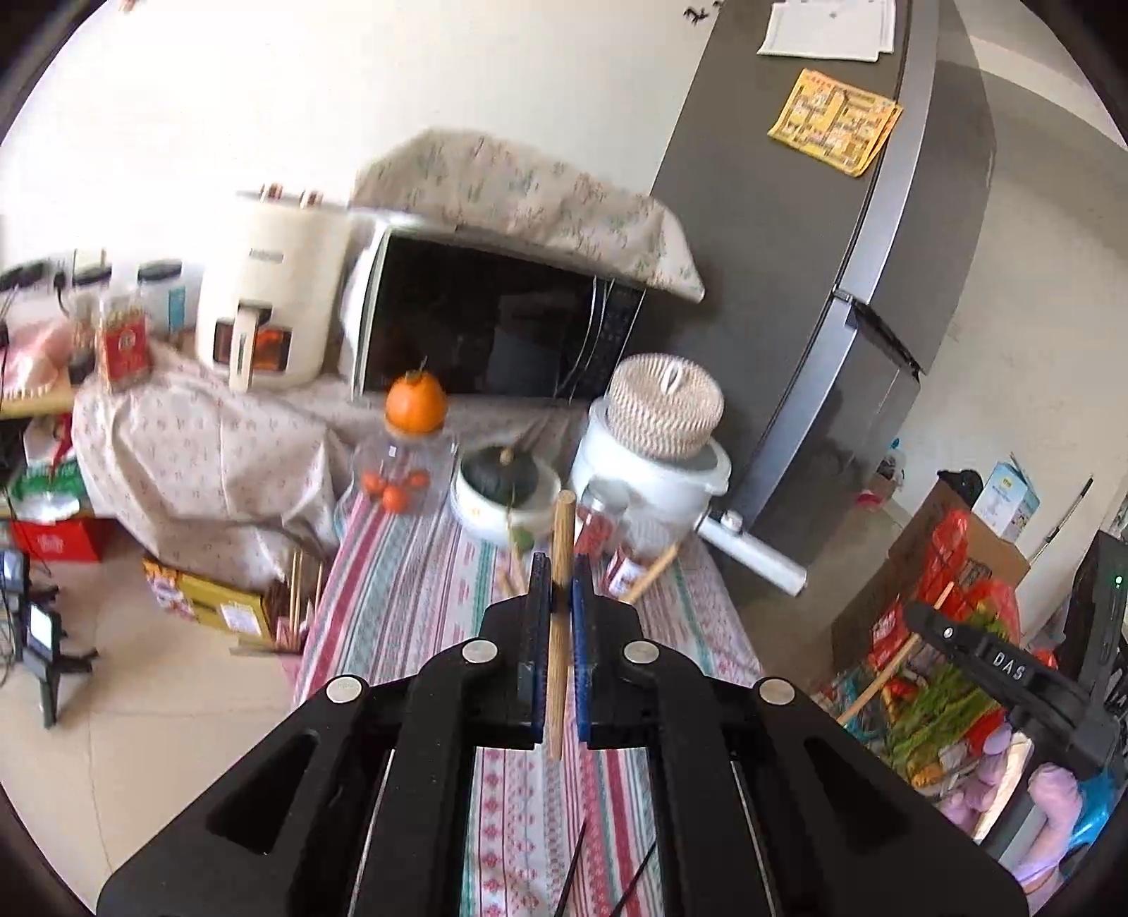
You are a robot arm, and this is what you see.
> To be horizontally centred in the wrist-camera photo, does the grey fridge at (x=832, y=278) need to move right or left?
left
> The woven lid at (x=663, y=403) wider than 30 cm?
no
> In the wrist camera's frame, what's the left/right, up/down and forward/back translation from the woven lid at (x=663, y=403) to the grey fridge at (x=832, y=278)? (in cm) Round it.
33 cm to the right, 24 cm up, 3 cm forward
